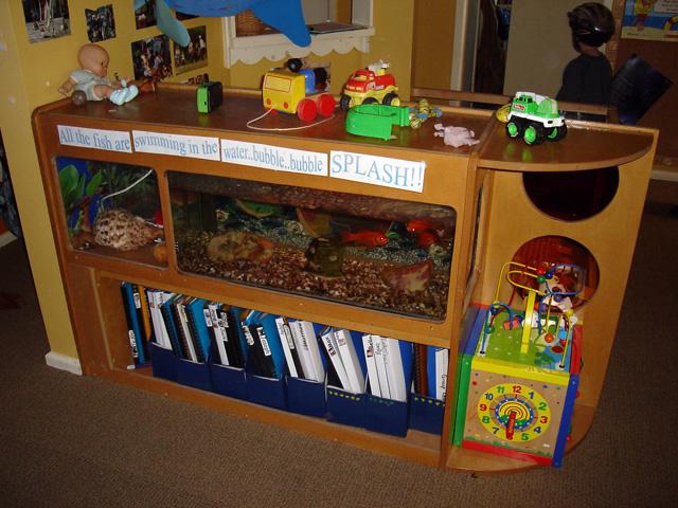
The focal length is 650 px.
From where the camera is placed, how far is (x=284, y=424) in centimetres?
192

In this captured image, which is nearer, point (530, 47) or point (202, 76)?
point (202, 76)

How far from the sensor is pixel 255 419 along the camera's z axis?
76.7 inches

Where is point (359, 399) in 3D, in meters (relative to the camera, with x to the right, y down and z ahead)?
(0.06, 0.41, 1.81)

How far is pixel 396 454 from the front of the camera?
5.94 feet

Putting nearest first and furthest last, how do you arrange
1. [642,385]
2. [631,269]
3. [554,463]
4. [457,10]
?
[554,463] → [642,385] → [631,269] → [457,10]

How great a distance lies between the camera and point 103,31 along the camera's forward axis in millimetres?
1860

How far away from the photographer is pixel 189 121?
5.40 feet

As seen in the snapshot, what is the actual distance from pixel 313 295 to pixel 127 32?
99 centimetres

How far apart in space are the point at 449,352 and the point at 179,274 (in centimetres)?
77

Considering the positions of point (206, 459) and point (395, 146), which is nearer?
point (395, 146)

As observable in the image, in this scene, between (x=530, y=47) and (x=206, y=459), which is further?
(x=530, y=47)

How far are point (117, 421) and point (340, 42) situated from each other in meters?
1.76

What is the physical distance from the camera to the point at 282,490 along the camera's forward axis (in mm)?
1696

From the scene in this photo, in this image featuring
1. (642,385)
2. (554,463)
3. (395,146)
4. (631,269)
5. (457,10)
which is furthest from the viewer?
(457,10)

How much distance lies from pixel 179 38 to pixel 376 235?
0.81 m

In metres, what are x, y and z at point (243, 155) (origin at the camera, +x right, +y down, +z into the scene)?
(-0.23, -0.24, 1.56)

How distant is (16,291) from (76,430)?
1.00m

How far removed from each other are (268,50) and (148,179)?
0.84m

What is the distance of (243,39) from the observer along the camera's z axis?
2359 mm

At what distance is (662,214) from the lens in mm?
3334

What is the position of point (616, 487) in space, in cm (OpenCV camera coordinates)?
(73, 62, 170)

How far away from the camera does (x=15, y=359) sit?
2223 millimetres
